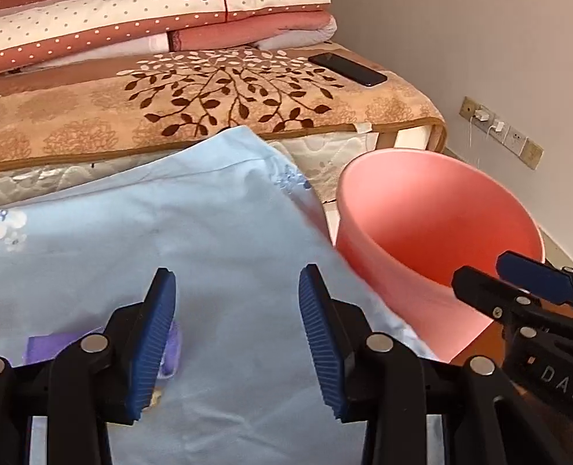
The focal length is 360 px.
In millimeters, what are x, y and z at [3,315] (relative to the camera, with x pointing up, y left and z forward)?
(-70, 201, 196)

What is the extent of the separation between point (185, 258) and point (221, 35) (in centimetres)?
53.5

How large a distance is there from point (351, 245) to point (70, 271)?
224mm

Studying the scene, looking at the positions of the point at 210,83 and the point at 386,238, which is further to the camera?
the point at 210,83

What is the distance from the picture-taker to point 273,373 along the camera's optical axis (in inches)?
8.51

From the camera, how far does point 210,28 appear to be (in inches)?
23.65

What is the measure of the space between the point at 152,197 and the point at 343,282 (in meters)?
0.18

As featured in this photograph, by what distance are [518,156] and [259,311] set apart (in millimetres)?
1291

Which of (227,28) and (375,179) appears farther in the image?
(227,28)

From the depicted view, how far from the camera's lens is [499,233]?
36.1cm

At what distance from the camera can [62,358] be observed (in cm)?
6.7

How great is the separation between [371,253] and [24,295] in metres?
0.27

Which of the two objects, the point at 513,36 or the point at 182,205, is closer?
the point at 182,205

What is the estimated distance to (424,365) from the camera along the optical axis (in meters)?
0.08

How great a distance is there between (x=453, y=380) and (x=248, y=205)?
27.1cm

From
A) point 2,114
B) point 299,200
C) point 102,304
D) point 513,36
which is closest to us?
point 102,304

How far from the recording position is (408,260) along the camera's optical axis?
46.9cm

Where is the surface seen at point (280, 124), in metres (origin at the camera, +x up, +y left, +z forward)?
(0.156, 0.008, 0.503)

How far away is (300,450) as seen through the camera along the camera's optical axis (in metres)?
0.18

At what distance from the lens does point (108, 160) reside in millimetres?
439

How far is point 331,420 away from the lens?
195mm

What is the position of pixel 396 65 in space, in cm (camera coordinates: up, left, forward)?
(81.5, -58.1, 159.8)

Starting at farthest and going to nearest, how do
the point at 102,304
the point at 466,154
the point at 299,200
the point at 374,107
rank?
the point at 466,154
the point at 374,107
the point at 299,200
the point at 102,304
